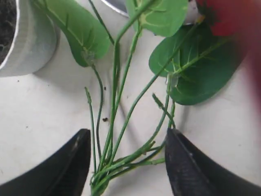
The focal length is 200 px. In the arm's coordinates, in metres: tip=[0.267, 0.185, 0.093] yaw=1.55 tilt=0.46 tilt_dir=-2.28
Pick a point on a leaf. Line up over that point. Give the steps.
Leaf: at (199, 69)
Going straight down, the gripper lands at: (161, 113)
Error right in the picture: about 0.037 m
Error up in the picture: about 0.048 m
Picture right, in the arm's axes = (cos(yaw), sin(yaw)) = (cos(1.55), sin(1.55)) = (0.021, 1.000)
Picture up, in the arm's axes = (-sin(yaw), cos(yaw)) = (-1.000, 0.021)
Move = error right * picture right + error up * picture up = 0.037 * (0.021, 1.000) + 0.048 * (-1.000, 0.021) = (-0.047, 0.038) m
Goal = tip + move = (0.267, 0.185) + (-0.047, 0.038) = (0.220, 0.223) m
Length of the move = sqrt((-0.047)^2 + 0.038^2) = 0.060 m
Lined up already (within 0.02 m)? 0.060 >= 0.02, so no
